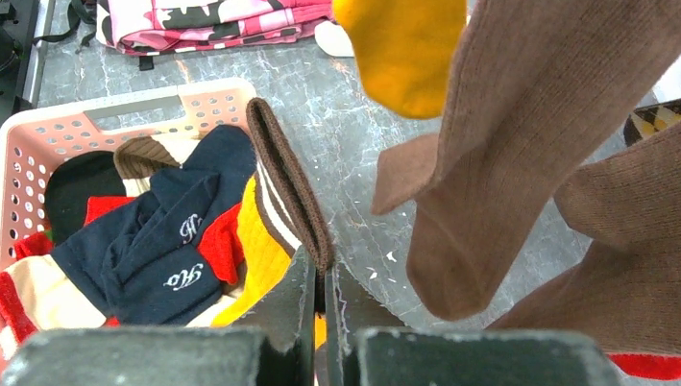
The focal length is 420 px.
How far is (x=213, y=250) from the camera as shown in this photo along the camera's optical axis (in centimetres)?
34.3

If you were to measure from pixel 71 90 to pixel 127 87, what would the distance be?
0.197 ft

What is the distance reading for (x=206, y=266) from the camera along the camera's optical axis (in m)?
0.336

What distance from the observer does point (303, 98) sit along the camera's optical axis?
18.35 inches

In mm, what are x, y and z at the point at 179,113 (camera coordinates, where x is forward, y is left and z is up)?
(394, 155, 76)

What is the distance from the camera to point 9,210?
31.0 centimetres

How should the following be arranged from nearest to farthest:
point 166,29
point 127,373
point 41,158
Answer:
1. point 127,373
2. point 41,158
3. point 166,29

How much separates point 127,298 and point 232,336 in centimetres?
32.3

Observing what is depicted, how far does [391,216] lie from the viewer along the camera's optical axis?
1.360 feet

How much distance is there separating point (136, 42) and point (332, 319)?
475 mm

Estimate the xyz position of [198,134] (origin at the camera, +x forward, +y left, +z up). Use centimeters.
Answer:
(39.9, 13.8, 5.6)

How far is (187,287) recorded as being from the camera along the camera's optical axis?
326mm

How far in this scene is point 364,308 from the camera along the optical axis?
3.46 inches

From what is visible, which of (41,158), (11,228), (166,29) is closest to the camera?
(11,228)

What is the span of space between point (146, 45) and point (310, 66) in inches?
7.34

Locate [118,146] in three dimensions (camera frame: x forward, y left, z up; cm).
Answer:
(38.7, 21.1, 4.4)

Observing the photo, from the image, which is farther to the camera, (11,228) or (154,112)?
(154,112)

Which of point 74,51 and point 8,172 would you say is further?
point 74,51

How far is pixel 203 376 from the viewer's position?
31 mm

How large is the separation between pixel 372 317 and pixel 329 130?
0.380 m

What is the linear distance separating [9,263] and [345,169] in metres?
0.296

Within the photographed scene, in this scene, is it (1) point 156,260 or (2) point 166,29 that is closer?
(1) point 156,260

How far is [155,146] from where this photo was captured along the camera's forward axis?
0.373 metres
